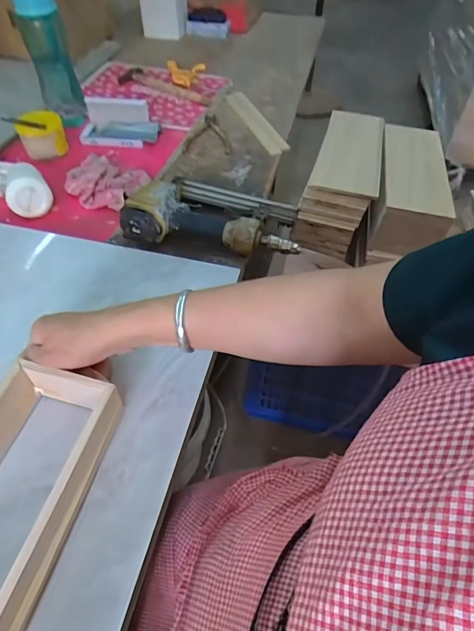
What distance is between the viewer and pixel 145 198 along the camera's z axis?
1.889 feet

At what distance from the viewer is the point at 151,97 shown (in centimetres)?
95.5

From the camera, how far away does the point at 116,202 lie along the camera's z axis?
66.4cm

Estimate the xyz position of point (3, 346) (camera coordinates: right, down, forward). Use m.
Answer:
(-0.275, 0.036, 0.478)

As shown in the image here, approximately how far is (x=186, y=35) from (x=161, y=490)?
1.28 m

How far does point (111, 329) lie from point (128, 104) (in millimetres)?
622

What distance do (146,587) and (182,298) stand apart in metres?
0.33

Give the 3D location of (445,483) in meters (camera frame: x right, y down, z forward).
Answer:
(0.079, 0.064, 0.155)

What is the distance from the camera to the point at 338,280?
329 millimetres

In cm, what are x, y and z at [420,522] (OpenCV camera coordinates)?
(6.8, 7.7, 15.2)

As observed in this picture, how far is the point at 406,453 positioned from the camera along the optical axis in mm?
182

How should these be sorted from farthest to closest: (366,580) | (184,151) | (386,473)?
(184,151) → (386,473) → (366,580)

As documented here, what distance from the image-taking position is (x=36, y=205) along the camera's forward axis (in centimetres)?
63.8

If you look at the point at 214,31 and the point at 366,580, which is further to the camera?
the point at 214,31

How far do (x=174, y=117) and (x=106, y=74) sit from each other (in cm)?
27.6

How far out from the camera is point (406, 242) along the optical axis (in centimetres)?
64.3

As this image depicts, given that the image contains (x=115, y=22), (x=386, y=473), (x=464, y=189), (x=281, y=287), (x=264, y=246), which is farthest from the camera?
(x=464, y=189)

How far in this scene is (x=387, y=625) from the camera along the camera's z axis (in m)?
0.14

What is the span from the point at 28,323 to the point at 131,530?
278 millimetres

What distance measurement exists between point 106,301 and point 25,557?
288 millimetres

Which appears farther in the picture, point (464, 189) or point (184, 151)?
point (464, 189)

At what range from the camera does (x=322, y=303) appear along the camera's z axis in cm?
32.7

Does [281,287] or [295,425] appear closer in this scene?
[281,287]
